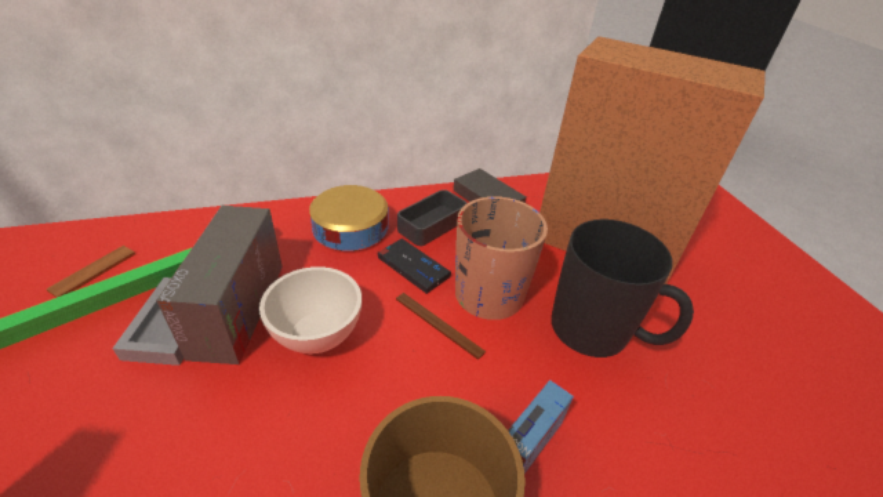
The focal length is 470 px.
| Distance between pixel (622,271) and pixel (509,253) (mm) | 127 |
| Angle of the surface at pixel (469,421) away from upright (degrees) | 1 |
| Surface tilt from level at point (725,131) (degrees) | 90 |
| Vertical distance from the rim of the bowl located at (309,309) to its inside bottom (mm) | 39 |
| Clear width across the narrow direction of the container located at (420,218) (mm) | 38 |
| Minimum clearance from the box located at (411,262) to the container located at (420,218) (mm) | 10 |
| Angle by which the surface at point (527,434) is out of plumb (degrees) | 90 |
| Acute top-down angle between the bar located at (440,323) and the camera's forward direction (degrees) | 52 |
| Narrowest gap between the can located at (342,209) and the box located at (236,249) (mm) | 48 |
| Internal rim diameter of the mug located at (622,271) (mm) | 79 |
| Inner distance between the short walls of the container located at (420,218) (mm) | 74 |
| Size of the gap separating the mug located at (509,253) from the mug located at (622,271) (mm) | 20 |
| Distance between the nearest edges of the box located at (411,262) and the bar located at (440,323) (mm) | 16 |
